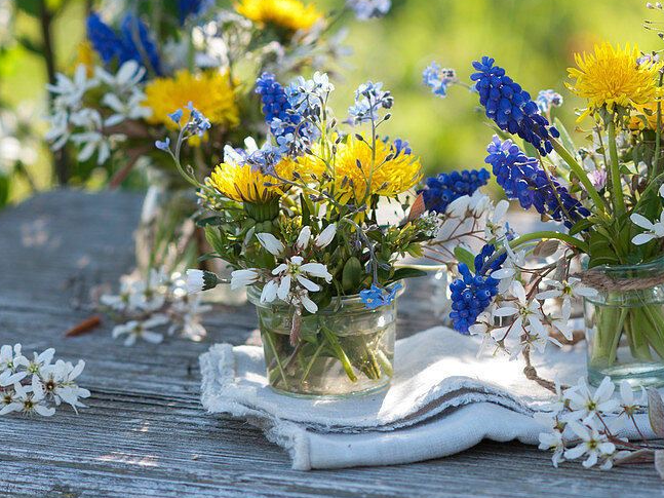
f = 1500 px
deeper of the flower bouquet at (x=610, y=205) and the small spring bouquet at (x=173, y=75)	The small spring bouquet.
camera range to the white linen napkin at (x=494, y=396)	0.634 metres.
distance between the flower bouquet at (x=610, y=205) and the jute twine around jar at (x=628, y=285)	0.035 metres.
